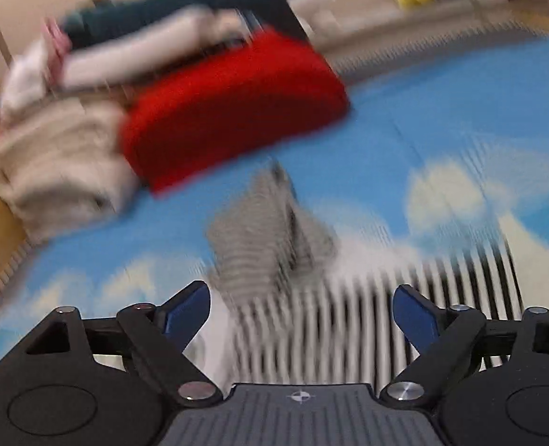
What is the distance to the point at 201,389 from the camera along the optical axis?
0.06 m

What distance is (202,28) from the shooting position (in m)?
0.81

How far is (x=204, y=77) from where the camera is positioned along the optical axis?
78.7cm

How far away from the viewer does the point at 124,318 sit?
0.09m

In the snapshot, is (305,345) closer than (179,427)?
No

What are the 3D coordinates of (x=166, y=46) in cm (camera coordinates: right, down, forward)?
(-29.1, -45.6, 81.3)

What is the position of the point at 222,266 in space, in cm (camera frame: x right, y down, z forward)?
(-8.0, 6.7, 53.6)

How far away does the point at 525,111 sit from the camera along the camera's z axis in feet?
1.85

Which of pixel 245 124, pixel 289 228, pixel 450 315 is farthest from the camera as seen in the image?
pixel 245 124

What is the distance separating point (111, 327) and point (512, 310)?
0.38 m

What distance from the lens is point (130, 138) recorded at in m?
0.84

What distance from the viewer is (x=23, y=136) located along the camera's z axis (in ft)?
2.97

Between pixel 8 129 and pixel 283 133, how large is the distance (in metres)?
0.94

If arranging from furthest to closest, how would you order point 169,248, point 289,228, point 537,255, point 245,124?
point 245,124, point 169,248, point 289,228, point 537,255

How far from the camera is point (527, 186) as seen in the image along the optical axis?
424mm

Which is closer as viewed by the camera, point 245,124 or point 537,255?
point 537,255

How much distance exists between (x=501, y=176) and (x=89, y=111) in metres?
1.01

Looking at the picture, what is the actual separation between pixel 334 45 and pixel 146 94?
715 mm

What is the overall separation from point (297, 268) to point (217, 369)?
0.18m

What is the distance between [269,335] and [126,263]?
45.4cm

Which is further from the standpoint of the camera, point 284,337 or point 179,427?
point 284,337

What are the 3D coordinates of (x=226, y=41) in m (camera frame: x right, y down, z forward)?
(-0.134, -0.471, 0.836)

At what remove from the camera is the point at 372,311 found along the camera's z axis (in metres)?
0.38
